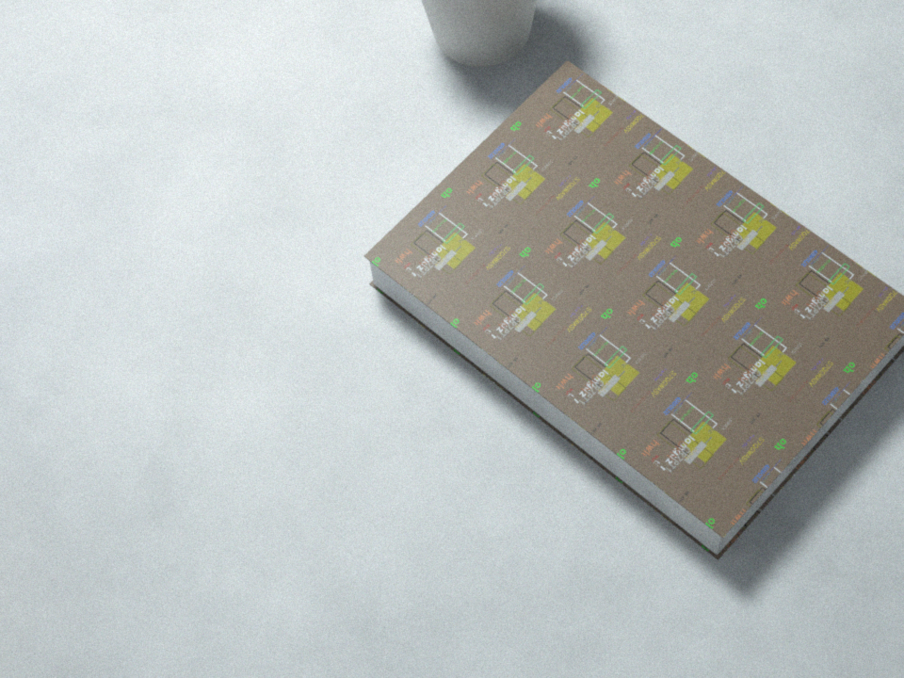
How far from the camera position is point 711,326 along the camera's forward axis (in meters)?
0.974

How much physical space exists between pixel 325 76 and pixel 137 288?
0.170 m

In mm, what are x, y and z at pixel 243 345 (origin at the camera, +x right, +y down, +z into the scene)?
(-113, 3, 1020)

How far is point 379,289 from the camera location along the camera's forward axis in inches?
40.54

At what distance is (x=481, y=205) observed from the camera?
39.95 inches

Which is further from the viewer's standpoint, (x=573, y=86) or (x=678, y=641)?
(x=573, y=86)

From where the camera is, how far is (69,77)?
3.632 ft

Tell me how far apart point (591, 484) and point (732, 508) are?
80 mm

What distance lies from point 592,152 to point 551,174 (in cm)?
2.7

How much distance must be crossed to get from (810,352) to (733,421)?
0.185 feet

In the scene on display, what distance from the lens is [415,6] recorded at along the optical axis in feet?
3.666

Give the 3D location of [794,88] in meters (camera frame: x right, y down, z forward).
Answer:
(0.196, -0.143, 1.076)

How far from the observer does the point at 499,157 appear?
1028mm

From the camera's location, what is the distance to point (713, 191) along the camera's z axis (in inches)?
39.80

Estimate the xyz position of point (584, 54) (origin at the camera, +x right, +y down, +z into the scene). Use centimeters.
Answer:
(7.7, -16.6, 109.5)

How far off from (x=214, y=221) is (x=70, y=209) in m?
0.083

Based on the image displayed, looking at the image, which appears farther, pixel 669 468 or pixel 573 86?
pixel 573 86

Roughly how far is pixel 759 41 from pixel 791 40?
0.019 metres

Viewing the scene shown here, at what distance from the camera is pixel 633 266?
0.993 meters

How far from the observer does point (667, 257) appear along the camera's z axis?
99.4 cm
